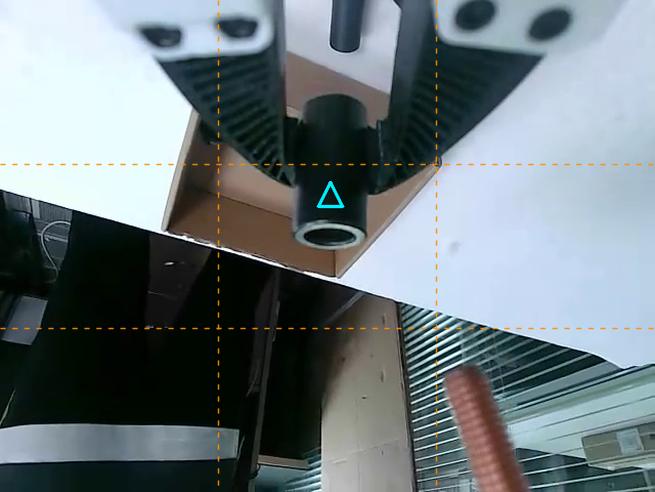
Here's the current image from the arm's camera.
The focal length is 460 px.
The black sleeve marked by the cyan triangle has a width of 0.8 inches.
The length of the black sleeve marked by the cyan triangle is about 1.9 inches.
